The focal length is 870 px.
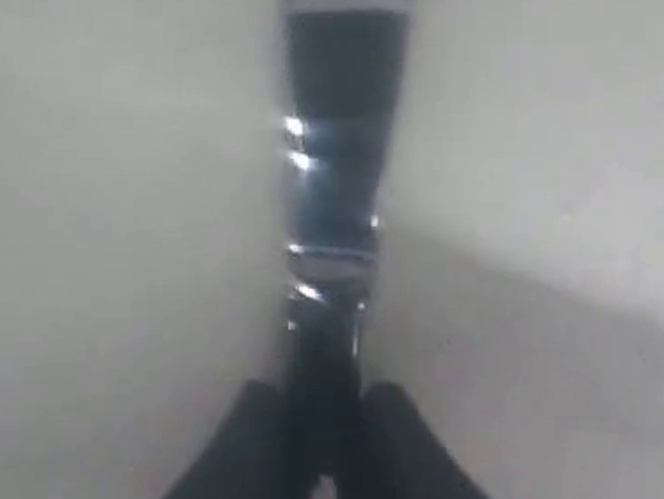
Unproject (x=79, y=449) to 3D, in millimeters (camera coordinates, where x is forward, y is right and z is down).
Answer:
(124, -35, 28)

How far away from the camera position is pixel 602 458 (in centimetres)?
12.2

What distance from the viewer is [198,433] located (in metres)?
0.122

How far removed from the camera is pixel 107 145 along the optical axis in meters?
0.114

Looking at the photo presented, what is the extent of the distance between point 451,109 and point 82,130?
0.157 feet

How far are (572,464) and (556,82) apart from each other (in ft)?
0.172

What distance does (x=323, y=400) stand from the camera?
11.2 cm

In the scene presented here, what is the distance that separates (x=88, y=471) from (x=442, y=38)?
0.252 feet

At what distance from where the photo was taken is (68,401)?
0.122 m

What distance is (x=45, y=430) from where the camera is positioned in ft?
0.405

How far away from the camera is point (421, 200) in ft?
0.372

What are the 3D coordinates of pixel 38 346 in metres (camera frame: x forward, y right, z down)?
(0.120, -0.040, 0.013)

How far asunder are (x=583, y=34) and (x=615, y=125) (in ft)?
0.040

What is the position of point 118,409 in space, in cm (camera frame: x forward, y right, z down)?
(12.2, -3.0, 2.2)

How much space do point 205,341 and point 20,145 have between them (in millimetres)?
35

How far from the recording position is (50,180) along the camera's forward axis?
116 mm

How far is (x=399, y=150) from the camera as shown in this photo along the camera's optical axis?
0.112 metres
